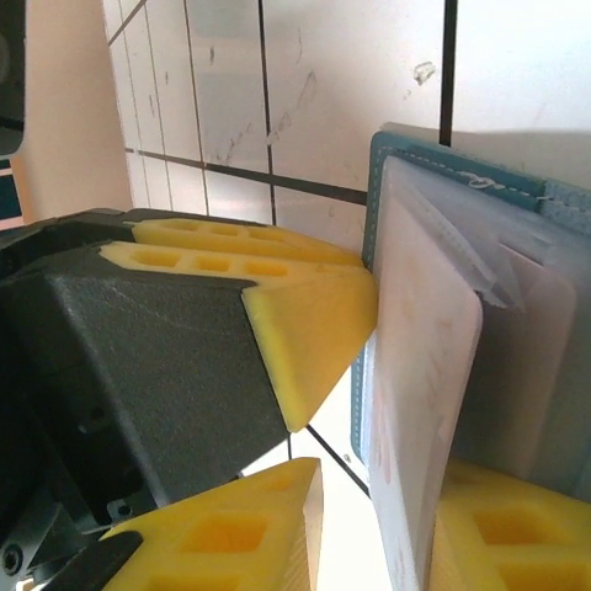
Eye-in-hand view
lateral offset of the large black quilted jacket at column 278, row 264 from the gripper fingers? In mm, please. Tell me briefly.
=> The camera can't see the large black quilted jacket from here.
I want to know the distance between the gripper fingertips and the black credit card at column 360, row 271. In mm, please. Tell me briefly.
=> I can't spot any black credit card.
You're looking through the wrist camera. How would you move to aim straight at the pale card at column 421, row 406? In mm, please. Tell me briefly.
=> Approximately 9 millimeters right and 19 millimeters up.
